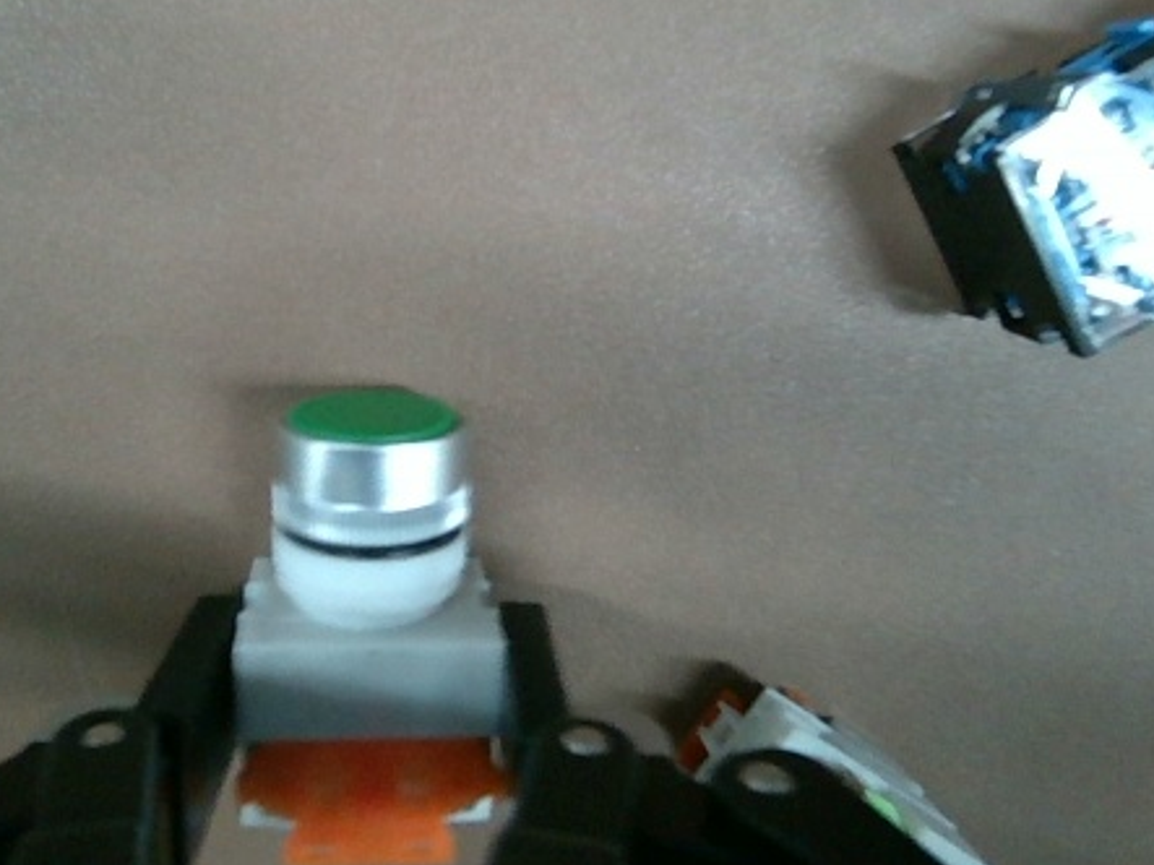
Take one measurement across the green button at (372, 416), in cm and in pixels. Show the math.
True span ≈ 2.4 cm
Endpoints: (287, 416), (457, 416)
Span in the image = 457 − 287 = 170 px
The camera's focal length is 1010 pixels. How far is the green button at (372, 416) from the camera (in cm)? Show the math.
Depth = focal length × true span / span in the image = 1010 × 2.4 / 170 = 14.3 cm
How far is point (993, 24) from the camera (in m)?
0.154
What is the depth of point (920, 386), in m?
0.163
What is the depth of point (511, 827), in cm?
9.6
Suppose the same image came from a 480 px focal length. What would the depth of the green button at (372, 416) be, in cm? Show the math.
Depth = focal length × true span / span in the image = 480 × 2.4 / 170 = 6.8 cm
